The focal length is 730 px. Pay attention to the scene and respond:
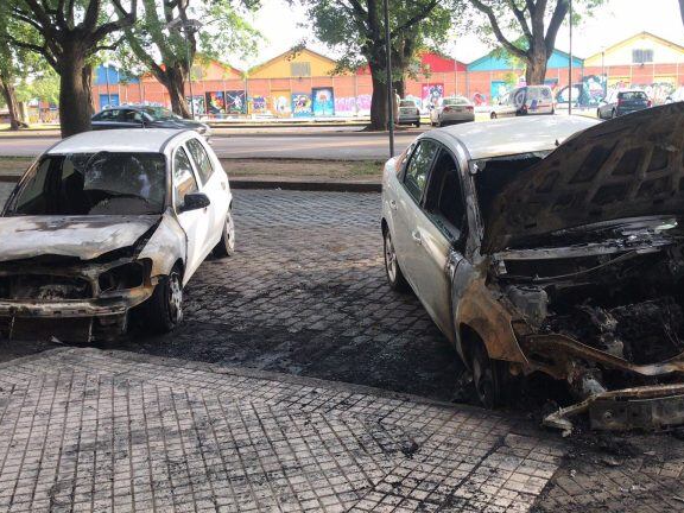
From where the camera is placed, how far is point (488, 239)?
4042mm

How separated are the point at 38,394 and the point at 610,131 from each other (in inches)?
146

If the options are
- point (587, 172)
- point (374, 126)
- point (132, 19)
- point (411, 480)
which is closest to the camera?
point (411, 480)

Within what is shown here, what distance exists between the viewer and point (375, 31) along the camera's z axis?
102ft

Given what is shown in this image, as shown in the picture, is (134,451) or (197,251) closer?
(134,451)

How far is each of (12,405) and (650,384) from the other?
3.62 meters

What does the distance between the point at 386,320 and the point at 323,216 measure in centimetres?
512

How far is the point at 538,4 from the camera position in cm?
3309

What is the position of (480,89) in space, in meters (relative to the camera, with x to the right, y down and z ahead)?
(11.45, -13.80, 59.54)

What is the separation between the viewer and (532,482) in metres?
3.17

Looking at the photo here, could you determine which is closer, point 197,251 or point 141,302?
point 141,302

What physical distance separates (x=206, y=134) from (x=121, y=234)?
21768 millimetres

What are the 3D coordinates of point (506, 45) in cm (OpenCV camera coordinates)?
(820, -1050, 3580)

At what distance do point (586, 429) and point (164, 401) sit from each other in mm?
2389

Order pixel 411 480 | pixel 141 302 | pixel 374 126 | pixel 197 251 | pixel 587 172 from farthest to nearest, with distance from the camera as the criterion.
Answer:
pixel 374 126 > pixel 197 251 > pixel 141 302 > pixel 587 172 > pixel 411 480

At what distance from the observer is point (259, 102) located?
64090 mm

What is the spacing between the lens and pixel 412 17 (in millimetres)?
31620

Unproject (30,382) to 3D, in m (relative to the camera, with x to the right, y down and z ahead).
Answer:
(-2.02, 0.82, 4.82)

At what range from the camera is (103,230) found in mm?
5981

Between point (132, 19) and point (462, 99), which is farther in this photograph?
point (462, 99)

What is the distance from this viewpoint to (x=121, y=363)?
5.12 metres

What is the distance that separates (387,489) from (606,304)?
1.81 meters

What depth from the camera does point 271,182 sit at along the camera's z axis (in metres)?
14.5
